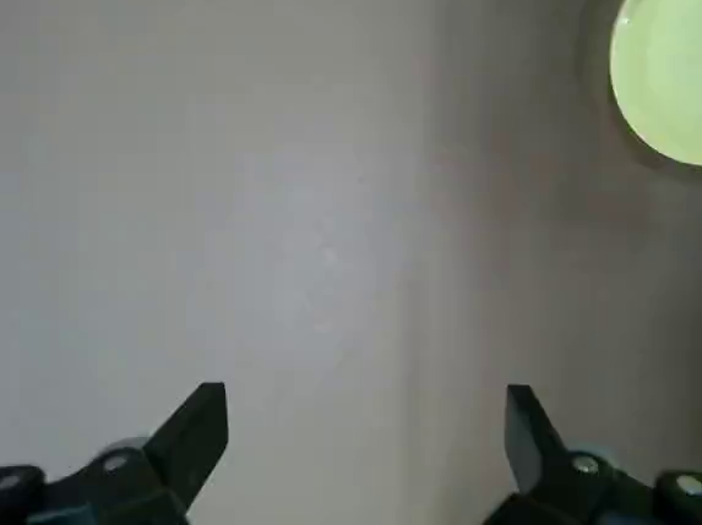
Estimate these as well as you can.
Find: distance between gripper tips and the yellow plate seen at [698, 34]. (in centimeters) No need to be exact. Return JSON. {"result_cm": 41}
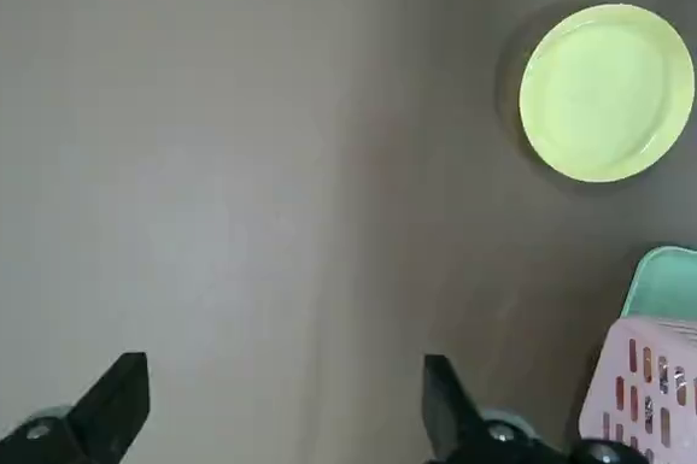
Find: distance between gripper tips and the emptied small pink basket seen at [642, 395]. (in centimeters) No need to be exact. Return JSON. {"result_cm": 45}
